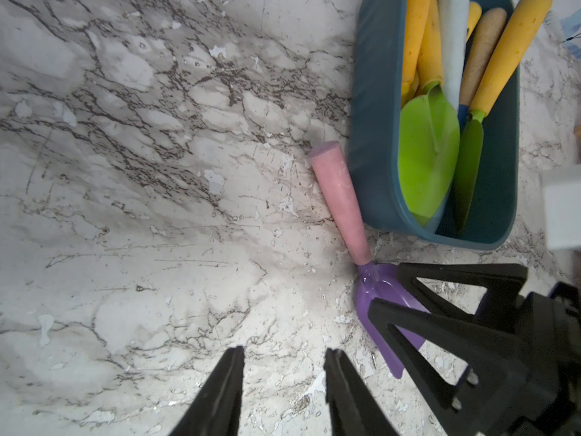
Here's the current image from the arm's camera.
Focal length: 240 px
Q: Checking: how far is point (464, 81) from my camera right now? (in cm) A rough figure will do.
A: 25
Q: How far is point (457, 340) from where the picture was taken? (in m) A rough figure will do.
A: 0.12
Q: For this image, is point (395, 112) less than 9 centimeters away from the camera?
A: No.
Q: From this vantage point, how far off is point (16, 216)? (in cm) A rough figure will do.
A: 13
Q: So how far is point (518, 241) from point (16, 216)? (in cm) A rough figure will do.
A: 54
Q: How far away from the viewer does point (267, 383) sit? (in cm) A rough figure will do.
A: 19
